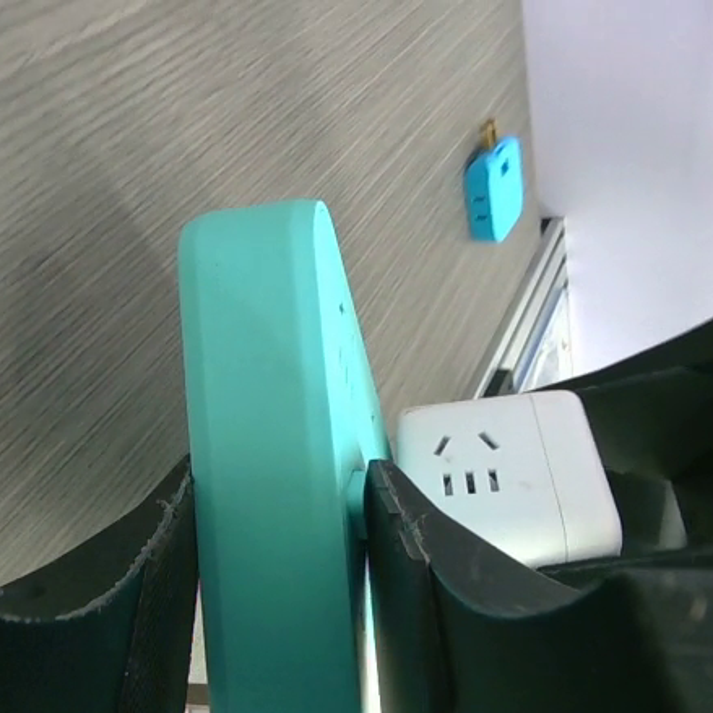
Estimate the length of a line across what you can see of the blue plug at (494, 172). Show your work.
Actual size ≈ 7.2 cm
Endpoints: (494, 127), (494, 241)
Size in the image = 241 - 127 = 114 px
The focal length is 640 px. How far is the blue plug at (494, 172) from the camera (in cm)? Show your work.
Depth = focal length · actual size / size in the image = 640 · 7.2 / 114 = 40.4 cm
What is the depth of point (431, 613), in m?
0.072
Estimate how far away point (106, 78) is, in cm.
17.5
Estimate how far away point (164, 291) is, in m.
0.203
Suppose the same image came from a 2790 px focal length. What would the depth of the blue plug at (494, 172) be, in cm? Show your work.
Depth = focal length · actual size / size in the image = 2790 · 7.2 / 114 = 176.2 cm
